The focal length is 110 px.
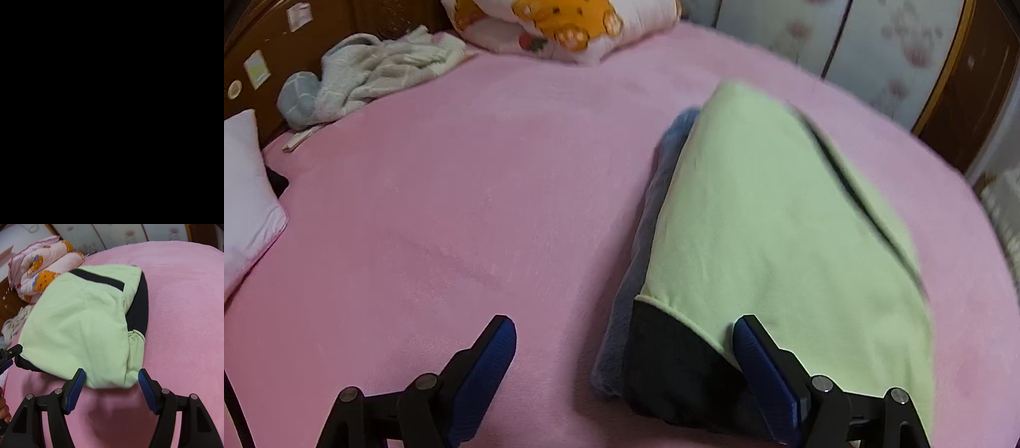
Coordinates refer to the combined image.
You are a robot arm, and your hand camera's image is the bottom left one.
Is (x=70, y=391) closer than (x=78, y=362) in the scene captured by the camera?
Yes

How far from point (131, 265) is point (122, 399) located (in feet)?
1.716

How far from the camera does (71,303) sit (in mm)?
160

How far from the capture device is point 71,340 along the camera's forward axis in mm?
134

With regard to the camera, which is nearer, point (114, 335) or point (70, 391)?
point (70, 391)

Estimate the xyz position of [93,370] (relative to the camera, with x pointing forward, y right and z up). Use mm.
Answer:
(114, -21, -39)

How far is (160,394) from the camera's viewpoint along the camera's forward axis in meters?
0.067

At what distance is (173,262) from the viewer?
32.4 cm

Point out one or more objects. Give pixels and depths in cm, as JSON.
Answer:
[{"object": "pink bed", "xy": [197, 310], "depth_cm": 17.5}]

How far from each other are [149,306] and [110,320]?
141mm

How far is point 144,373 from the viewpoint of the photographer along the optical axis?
0.097 meters

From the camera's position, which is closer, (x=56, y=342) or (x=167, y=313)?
(x=56, y=342)

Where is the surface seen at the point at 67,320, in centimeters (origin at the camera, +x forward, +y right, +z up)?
(14.9, -6.6, 2.5)

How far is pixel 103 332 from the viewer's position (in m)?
0.126

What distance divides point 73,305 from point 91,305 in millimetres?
30

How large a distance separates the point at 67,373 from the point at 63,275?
0.892ft

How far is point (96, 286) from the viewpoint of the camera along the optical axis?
0.184 metres

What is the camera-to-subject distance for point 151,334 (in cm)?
19.0
